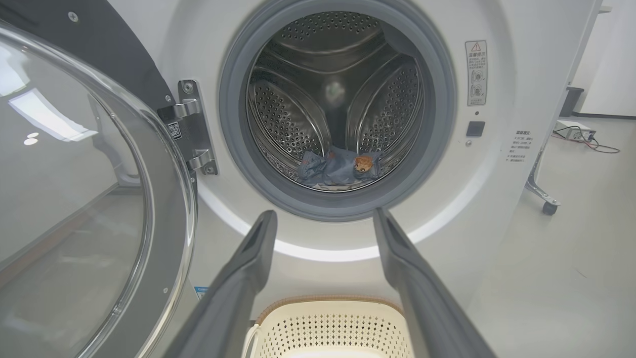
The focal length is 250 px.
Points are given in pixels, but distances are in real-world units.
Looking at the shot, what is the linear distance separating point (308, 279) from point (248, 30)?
417mm

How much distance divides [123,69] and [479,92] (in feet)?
1.28

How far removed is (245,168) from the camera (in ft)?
1.19

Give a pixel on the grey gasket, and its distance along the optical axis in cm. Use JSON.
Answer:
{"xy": [234, 122], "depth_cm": 33.1}

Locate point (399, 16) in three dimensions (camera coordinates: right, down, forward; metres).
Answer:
(0.088, -0.174, 0.256)

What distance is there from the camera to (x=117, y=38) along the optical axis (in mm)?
212

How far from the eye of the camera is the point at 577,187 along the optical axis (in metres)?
1.02

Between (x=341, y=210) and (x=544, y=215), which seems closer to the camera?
(x=341, y=210)

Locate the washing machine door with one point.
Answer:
(72,172)

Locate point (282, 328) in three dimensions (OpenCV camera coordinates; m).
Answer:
(-0.066, 0.275, 0.459)

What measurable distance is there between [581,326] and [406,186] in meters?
0.60

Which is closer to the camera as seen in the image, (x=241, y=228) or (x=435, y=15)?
(x=435, y=15)

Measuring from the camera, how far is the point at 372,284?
0.49m

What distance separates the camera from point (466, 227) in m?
0.39

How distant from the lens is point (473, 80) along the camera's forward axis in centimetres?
29.3

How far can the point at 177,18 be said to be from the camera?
0.26 meters

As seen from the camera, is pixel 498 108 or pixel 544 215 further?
pixel 544 215

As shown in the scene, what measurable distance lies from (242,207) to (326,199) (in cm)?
13.2

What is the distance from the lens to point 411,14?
0.837ft
